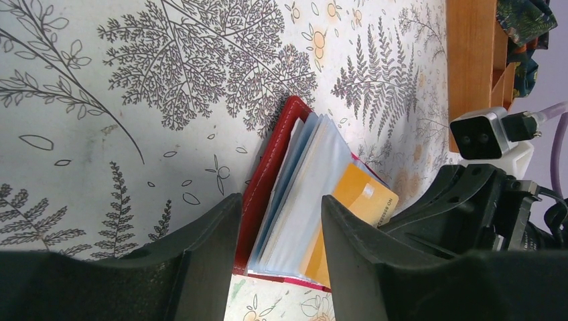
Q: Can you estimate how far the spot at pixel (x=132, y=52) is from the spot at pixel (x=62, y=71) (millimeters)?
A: 24 mm
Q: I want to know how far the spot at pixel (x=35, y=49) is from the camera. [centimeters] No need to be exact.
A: 9 cm
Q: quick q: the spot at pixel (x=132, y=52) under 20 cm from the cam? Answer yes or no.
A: Yes
